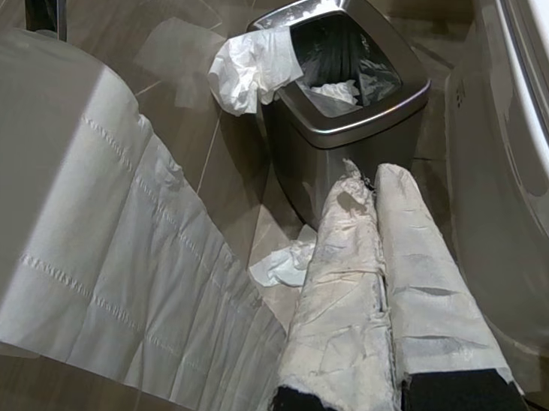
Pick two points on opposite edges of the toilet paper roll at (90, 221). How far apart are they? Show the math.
Actual size ≈ 9.9 cm
Endpoints: (50, 356), (130, 91)
Size in the image = sqrt((130 - 50)^2 + (356 - 91)^2) = 277 px
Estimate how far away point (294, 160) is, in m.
0.638
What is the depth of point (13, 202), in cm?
14.5
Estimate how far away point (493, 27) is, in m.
0.470
